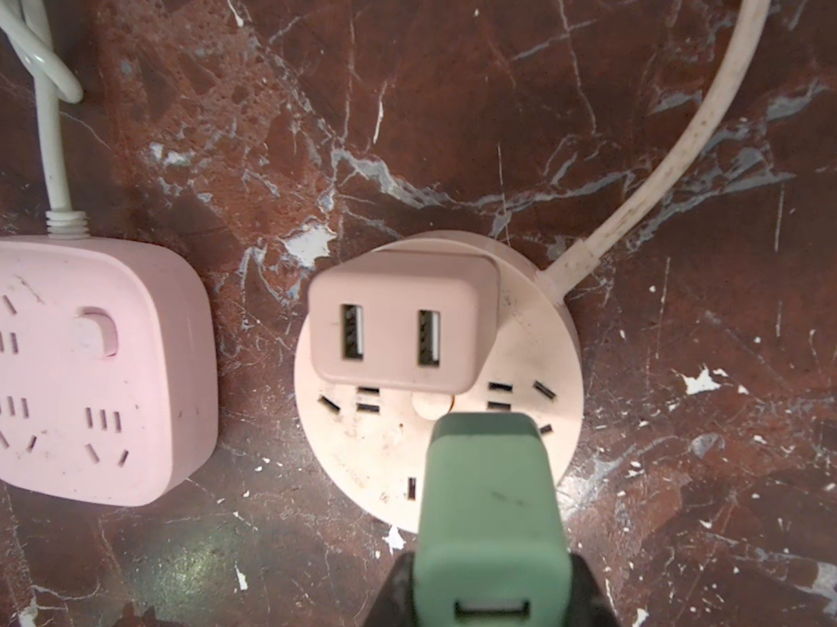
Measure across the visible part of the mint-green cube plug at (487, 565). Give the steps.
Real size: about 2.5 cm
Edge pixels: (414, 565), (571, 565)
Size in the image = 571 - 414 = 157 px
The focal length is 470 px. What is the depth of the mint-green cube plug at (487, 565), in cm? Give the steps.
Depth = focal length * real size / size in the image = 470 * 2.5 / 157 = 7.5 cm
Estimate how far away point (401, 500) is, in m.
0.168
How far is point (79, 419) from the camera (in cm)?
18.1
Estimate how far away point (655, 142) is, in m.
0.159
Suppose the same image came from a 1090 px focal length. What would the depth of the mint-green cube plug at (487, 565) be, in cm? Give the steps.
Depth = focal length * real size / size in the image = 1090 * 2.5 / 157 = 17.4 cm
